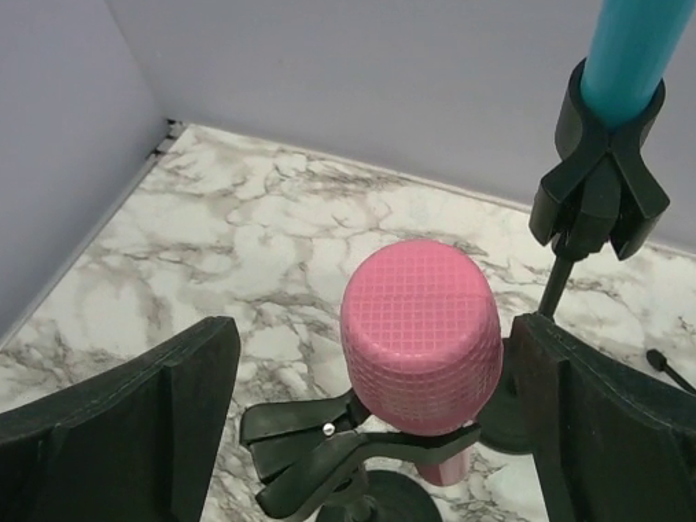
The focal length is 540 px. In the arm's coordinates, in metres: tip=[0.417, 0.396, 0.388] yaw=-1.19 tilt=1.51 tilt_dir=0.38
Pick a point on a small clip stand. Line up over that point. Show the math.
Small clip stand: pixel (313, 458)
Going straight down, the gripper lands at: (372, 329)
Gap right in the image: about -0.024 m
Gap up in the image: about -0.019 m
Image right, in the arm's axes = (cos(yaw), sin(yaw)) = (cos(-1.19), sin(-1.19)) = (0.372, -0.928)
Image up, in the arm's axes = (-sin(yaw), cos(yaw)) = (0.928, 0.372)
Move = gap right * image right + gap up * image up = -0.024 * (0.372, -0.928) + (-0.019) * (0.928, 0.372) = (-0.027, 0.015) m
Target = tip + move = (0.417, 0.396) + (-0.027, 0.015) = (0.390, 0.411) m
Length of the move = sqrt((-0.027)^2 + 0.015^2) = 0.031 m
Lined up to begin with (within 0.02 m)? 0.031 >= 0.02, so no
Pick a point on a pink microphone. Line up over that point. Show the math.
Pink microphone: pixel (420, 323)
Going straight down, the gripper lands at: (372, 329)
Gap right in the image: about 0.012 m
Gap up in the image: about -0.009 m
Image right, in the arm's axes = (cos(yaw), sin(yaw)) = (cos(-1.19), sin(-1.19)) = (0.372, -0.928)
Image up, in the arm's axes = (-sin(yaw), cos(yaw)) = (0.928, 0.372)
Move = gap right * image right + gap up * image up = 0.012 * (0.372, -0.928) + (-0.009) * (0.928, 0.372) = (-0.004, -0.014) m
Target = tip + move = (0.417, 0.396) + (-0.004, -0.014) = (0.413, 0.382) m
Length of the move = sqrt((-0.004)^2 + (-0.014)^2) = 0.015 m
Lined up to begin with (within 0.02 m)? 0.015 < 0.02, so yes
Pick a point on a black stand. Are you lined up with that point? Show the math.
Black stand: pixel (600, 197)
Going straight down, the gripper lands at: (372, 329)
Gap right in the image: about 0.093 m
Gap up in the image: about 0.084 m
Image right, in the arm's axes = (cos(yaw), sin(yaw)) = (cos(-1.19), sin(-1.19)) = (0.372, -0.928)
Image up, in the arm's axes = (-sin(yaw), cos(yaw)) = (0.928, 0.372)
Move = gap right * image right + gap up * image up = 0.093 * (0.372, -0.928) + 0.084 * (0.928, 0.372) = (0.113, -0.055) m
Target = tip + move = (0.417, 0.396) + (0.113, -0.055) = (0.530, 0.341) m
Length of the move = sqrt(0.113^2 + (-0.055)^2) = 0.126 m
Lined up (within 0.02 m)? 0.126 >= 0.02, so no
